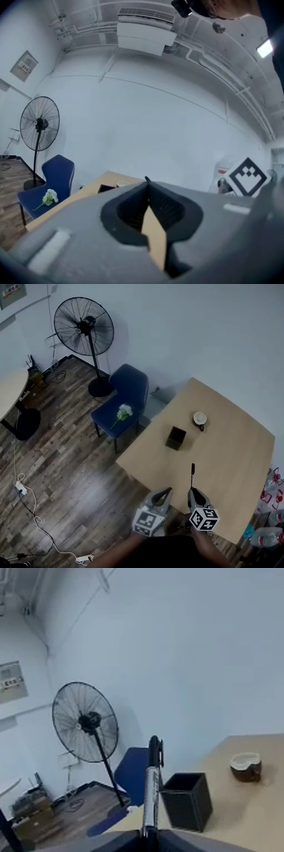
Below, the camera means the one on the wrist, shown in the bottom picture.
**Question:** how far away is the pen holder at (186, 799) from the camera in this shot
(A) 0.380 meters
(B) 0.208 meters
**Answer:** (A)

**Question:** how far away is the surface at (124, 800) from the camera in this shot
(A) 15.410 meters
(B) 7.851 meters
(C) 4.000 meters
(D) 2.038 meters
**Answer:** (D)

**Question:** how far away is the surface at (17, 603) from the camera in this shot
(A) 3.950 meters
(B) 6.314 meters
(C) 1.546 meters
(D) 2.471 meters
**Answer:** (D)

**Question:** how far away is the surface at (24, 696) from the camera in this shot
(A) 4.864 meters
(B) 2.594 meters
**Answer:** (B)

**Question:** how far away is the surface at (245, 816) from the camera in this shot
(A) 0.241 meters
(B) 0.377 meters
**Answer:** (B)

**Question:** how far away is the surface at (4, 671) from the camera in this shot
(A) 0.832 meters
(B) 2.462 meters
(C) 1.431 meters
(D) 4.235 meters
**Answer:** (B)

